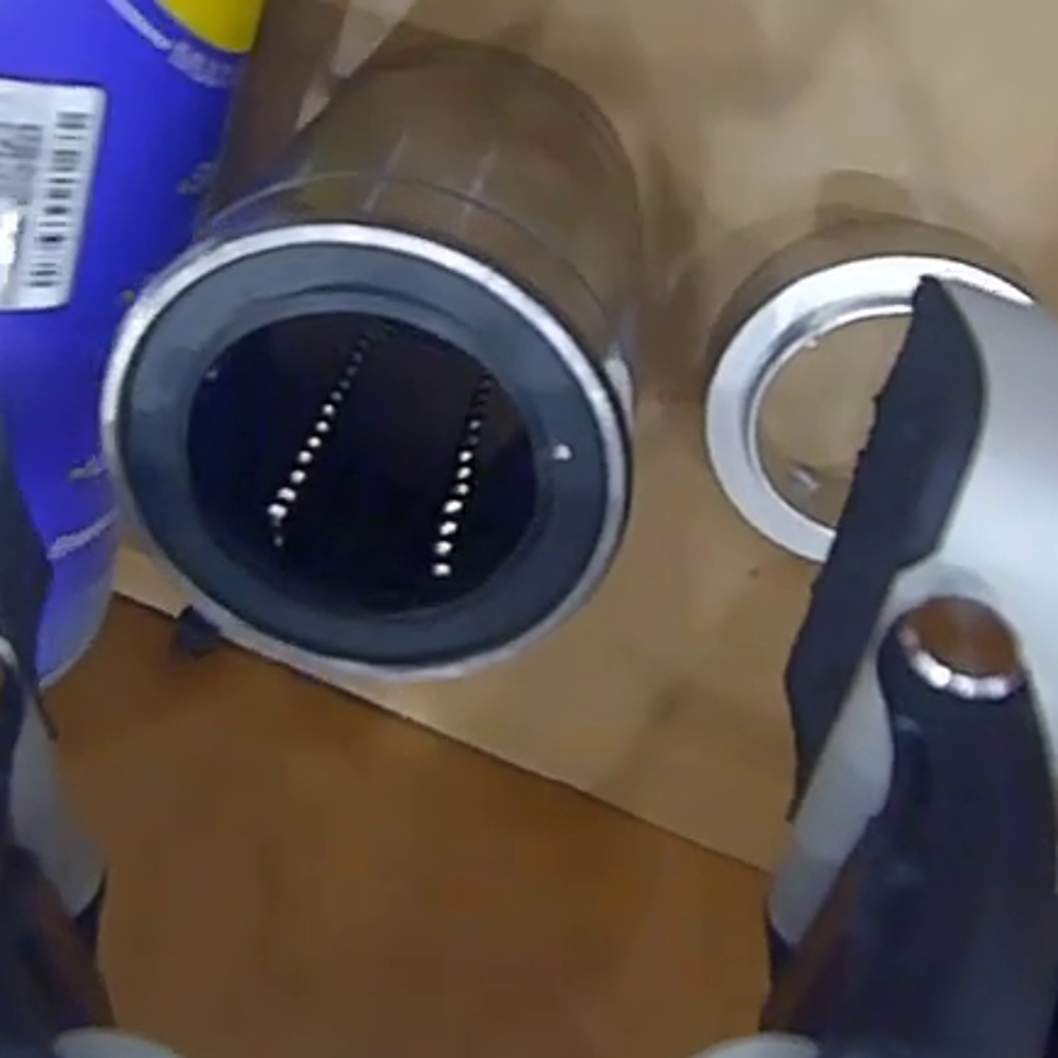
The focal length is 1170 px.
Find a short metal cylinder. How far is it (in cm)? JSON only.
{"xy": [366, 413], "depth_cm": 11.8}
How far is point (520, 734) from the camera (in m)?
0.213
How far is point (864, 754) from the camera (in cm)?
7.6
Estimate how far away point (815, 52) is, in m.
0.148
